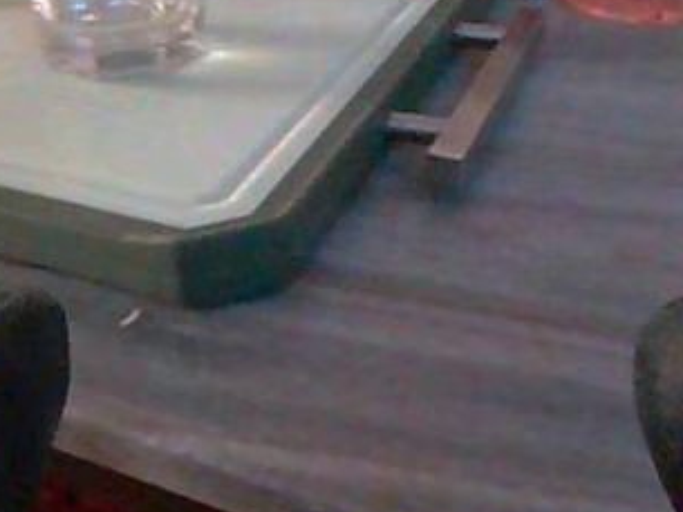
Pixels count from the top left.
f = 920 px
1. Pixel (637, 32) nearer to the lens than pixel (491, 454)?
No.
2. What's the distance to pixel (639, 249) from the camera position? Use centimetres. A rough figure will do.
Roughly 25 cm.
3. How far back from the lens is pixel (54, 70)? Use centimetres. A rough figure will do.
Close to 30 cm.
4. What's the spatial distance between pixel (491, 454) and pixel (77, 434)? Use centimetres. A rough figure will do.
My estimate is 9 cm.
5. Camera distance of pixel (278, 264)? Use centimetres. A rough figure will do.
Roughly 23 cm.
6. At what distance from the camera does pixel (77, 434) appear? Use centimetres. A rough figure will do.
Estimated at 20 cm.
7. How far is pixel (133, 150) from me, looking through this camera? Use centimetres. A rough figure will do.
Maybe 26 cm.
